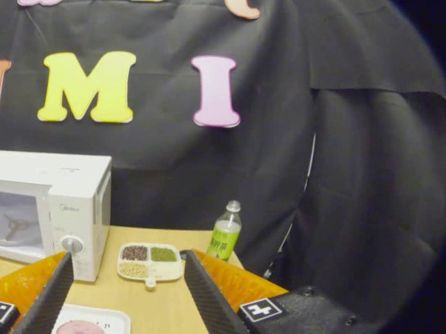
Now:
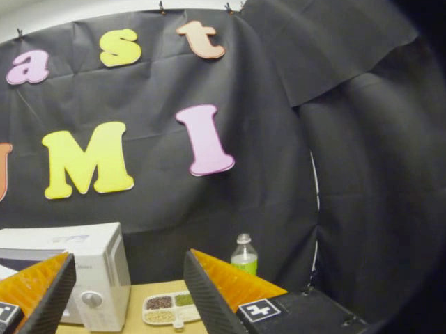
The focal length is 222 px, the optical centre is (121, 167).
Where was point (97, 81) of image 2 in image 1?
[115, 11]
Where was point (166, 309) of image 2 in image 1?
[140, 262]
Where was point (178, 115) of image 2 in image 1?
[194, 61]
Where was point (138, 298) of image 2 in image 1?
[115, 243]
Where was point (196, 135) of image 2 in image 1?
[208, 84]
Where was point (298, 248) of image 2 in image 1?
[273, 225]
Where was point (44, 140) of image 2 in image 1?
[46, 60]
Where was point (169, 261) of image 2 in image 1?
[150, 205]
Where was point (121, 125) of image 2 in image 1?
[132, 57]
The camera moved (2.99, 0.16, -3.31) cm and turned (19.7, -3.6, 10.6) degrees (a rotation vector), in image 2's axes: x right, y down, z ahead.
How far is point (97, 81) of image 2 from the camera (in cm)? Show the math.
Same point in image 1: (115, 11)
Lens distortion: too large to triangulate
Estimated depth ≈ 89.3 cm
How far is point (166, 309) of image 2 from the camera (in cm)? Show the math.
Same point in image 1: (140, 262)
Lens distortion: too large to triangulate
Estimated depth ≈ 44.4 cm
